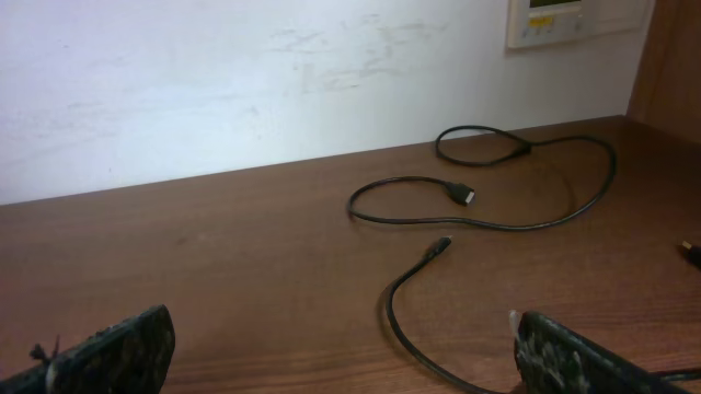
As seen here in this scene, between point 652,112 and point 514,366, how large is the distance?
23.32 inches

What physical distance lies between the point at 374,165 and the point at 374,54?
174 millimetres

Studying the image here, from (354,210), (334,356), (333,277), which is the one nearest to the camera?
(334,356)

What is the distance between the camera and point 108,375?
70mm

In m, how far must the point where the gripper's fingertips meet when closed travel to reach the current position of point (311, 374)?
0.202

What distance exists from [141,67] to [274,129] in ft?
0.710

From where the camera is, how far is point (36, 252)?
1.538 ft

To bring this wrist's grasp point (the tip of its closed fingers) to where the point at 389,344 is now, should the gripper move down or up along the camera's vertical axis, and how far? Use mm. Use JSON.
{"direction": "down", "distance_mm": 84}

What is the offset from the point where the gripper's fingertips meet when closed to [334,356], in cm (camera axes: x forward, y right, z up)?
(18.5, -1.0, -9.2)

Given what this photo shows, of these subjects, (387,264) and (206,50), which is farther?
(206,50)

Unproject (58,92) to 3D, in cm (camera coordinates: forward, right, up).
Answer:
(54.2, -44.5, 16.0)

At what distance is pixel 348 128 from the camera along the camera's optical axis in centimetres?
61.0

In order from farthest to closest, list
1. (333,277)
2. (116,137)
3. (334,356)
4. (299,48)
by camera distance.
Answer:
(116,137), (299,48), (333,277), (334,356)

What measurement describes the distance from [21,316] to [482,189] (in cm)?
54.5

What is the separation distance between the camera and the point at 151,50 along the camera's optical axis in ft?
1.724

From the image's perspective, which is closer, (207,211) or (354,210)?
(354,210)

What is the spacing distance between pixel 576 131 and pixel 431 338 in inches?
19.96

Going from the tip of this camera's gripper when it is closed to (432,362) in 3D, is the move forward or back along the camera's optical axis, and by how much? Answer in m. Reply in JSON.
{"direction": "forward", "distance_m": 0.168}

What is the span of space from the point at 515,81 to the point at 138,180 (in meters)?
0.672

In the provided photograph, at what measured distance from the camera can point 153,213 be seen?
0.524 meters

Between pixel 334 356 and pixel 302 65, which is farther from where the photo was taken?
pixel 302 65

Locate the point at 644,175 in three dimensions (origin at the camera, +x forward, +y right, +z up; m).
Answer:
(0.457, 0.386, 0.027)

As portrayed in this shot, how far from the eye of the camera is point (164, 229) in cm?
48.0

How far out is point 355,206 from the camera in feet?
1.560

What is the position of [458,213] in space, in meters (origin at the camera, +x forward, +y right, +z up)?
(0.432, 0.135, -0.021)

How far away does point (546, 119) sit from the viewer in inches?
24.97

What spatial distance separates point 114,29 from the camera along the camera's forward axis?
507mm
